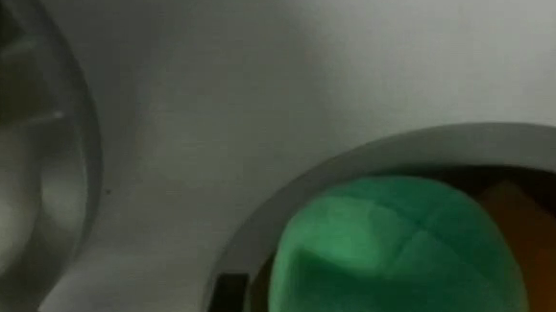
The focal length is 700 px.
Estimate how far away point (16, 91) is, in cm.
16.7
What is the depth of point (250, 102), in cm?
18.3
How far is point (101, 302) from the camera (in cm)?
22.1
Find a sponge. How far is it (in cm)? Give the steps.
Pixel: (398, 305)
Endpoints: (269, 301), (526, 301)
Size in pixels = 526 - 269 = 257 px
True size ≈ 6.2 cm
Depth = focal length × true size / size in pixels = 700 × 6.2 / 257 = 16.9 cm
